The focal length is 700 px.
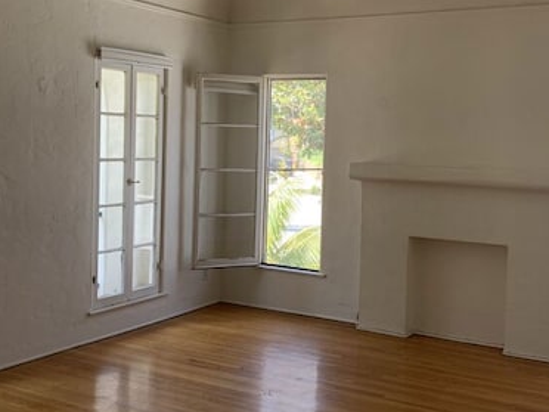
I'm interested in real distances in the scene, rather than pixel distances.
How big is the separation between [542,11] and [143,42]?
3326mm

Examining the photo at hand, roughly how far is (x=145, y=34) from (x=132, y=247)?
1.82 m

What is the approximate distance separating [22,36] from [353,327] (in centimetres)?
365

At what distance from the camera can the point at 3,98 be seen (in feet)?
16.3

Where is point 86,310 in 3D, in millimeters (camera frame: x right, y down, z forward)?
(-1488, 826, 5788)

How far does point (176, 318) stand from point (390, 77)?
296 cm

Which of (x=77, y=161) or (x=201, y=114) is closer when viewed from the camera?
(x=77, y=161)

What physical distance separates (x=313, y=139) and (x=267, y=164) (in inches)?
22.2

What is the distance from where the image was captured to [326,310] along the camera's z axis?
6674mm

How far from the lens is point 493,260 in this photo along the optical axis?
229 inches

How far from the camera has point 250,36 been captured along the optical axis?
22.7ft

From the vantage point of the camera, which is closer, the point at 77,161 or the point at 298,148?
the point at 77,161

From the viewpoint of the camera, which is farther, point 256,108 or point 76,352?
point 256,108

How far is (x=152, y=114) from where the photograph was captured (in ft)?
20.5

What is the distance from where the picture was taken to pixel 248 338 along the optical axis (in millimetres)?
5972

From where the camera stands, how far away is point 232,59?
7.06 m

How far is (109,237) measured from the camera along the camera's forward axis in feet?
19.6

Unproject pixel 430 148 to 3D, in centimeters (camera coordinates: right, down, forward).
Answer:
(136, -50, 605)

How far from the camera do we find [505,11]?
18.4ft

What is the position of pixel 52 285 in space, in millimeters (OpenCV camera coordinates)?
(-1661, 592, 5477)

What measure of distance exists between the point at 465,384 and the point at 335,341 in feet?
4.29
